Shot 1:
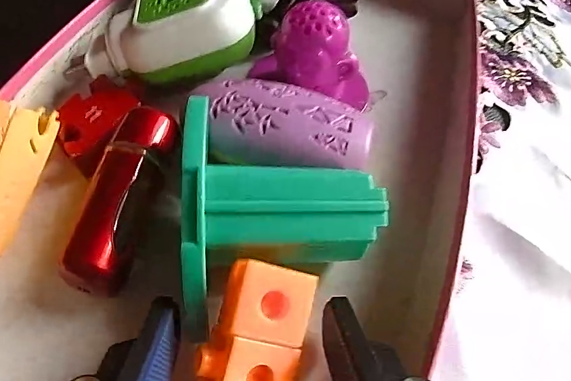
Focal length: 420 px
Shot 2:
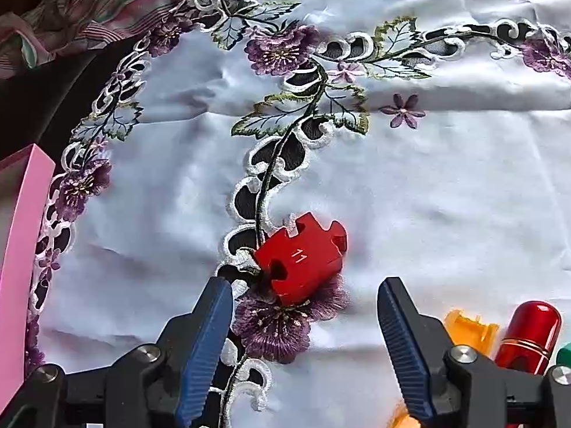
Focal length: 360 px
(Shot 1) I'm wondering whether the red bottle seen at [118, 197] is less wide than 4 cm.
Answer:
Yes.
